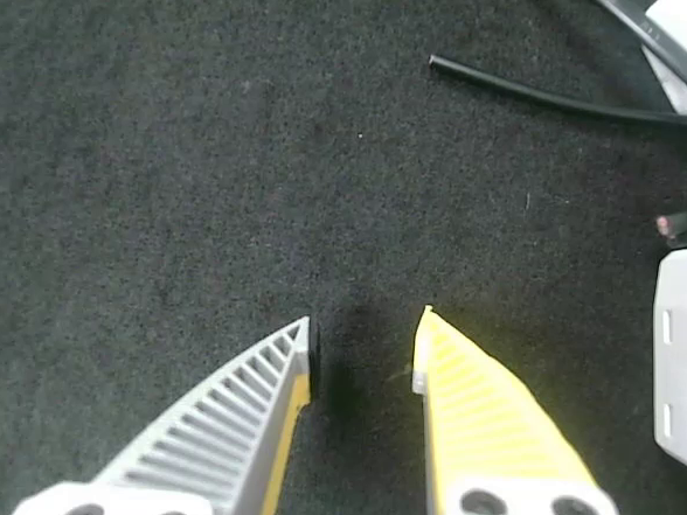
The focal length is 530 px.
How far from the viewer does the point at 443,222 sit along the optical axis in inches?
5.43

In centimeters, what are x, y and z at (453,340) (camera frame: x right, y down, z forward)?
(2.3, 1.7, 11.2)

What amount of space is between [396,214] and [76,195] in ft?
0.279

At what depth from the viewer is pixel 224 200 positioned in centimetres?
14.0

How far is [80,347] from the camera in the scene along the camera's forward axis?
138 mm

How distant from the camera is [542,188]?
0.138m

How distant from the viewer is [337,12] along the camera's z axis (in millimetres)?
143

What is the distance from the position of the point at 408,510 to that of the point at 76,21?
0.511 ft

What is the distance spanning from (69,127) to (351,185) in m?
0.077

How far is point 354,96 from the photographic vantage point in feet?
0.463

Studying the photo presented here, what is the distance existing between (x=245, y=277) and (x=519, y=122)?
0.082 meters

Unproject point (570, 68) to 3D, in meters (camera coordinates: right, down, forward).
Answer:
(0.060, -0.050, 0.140)

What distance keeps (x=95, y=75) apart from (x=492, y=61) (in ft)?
0.350

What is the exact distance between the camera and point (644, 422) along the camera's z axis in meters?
0.133

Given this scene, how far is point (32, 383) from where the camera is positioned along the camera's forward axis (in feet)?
0.451

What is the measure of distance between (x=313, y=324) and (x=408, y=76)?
2.75 inches

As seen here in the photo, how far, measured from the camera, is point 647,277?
13.6 centimetres

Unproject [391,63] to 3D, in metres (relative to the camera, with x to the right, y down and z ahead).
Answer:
(0.013, -0.052, 0.142)
